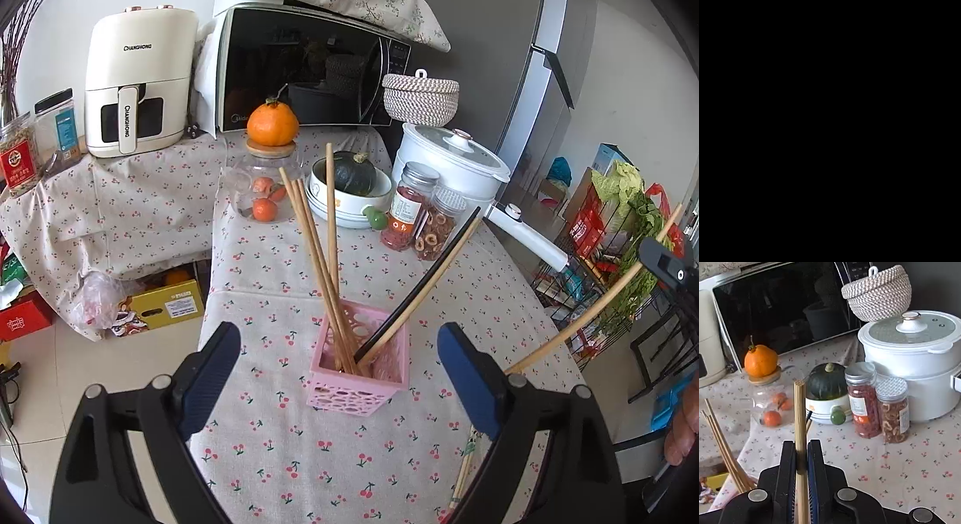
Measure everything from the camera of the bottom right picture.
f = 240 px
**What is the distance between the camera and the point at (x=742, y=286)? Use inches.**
21.6 in

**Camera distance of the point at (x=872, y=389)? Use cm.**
44.4 cm

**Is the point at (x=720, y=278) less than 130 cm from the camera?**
yep

